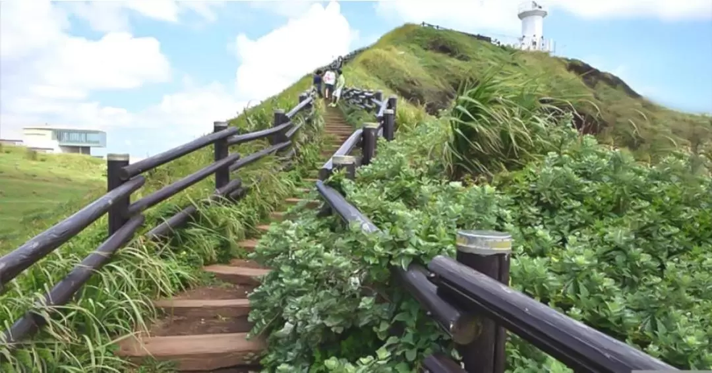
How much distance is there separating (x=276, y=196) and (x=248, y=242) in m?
1.18

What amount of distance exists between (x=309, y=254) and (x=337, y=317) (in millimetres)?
592

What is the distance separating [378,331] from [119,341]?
1.70 meters

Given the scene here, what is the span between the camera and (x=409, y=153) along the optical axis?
5.00m

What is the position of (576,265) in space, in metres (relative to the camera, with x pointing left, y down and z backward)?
(-0.75, 0.27, -1.77)

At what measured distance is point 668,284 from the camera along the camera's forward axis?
6.41ft

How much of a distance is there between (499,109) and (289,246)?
2.01 metres

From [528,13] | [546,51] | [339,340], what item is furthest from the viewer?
[528,13]

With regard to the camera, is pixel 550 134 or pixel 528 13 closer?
pixel 550 134

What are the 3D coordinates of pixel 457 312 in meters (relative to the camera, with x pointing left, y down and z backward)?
(-0.26, 0.33, -1.35)

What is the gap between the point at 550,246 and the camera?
2410 millimetres

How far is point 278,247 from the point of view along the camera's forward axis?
312 centimetres

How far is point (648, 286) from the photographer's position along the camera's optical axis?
204 cm

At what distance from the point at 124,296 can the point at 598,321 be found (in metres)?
2.49

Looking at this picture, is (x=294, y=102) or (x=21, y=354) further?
(x=294, y=102)

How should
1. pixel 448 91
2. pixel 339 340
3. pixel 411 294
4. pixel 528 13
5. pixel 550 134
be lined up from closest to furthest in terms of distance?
pixel 411 294, pixel 339 340, pixel 550 134, pixel 448 91, pixel 528 13

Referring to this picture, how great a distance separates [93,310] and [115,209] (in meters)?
0.74

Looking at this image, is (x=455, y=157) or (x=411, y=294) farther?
(x=455, y=157)

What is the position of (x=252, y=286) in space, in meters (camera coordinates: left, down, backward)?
(0.76, 0.74, -3.79)

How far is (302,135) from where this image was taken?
27.7 ft

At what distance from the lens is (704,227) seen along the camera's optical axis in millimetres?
2600

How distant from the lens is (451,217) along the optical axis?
2191 millimetres

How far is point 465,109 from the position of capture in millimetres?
3959
